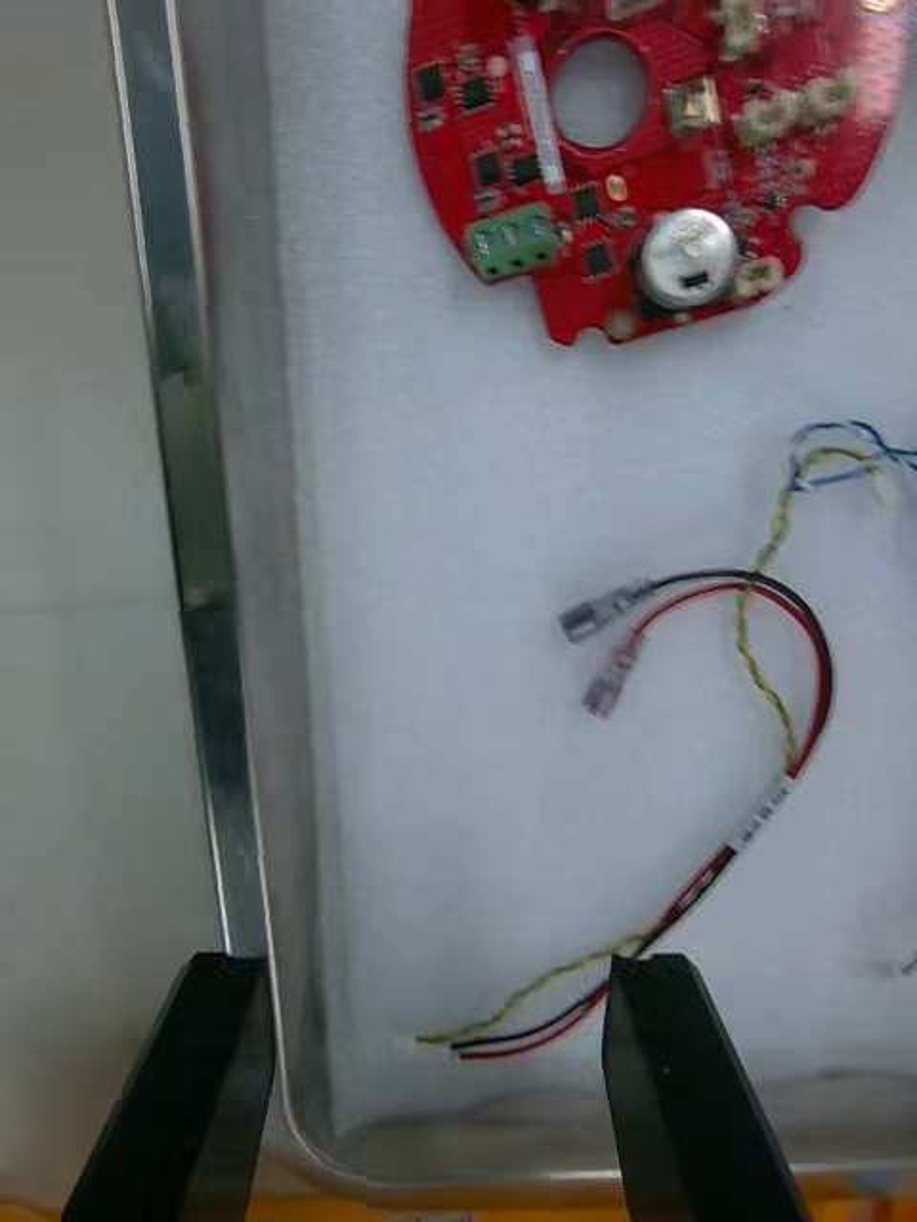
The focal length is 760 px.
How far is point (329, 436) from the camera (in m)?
0.167
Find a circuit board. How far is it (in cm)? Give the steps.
Location: (631, 153)
Edge pixels: (421, 172), (868, 172)
Apparent span = 868 - 421 = 447 px
Physical span ≈ 8.5 cm
Distance from the camera = focal length * physical span / apparent span = 760 * 8.5 / 447 = 14.5 cm
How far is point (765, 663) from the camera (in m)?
0.182
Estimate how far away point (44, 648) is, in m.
0.181
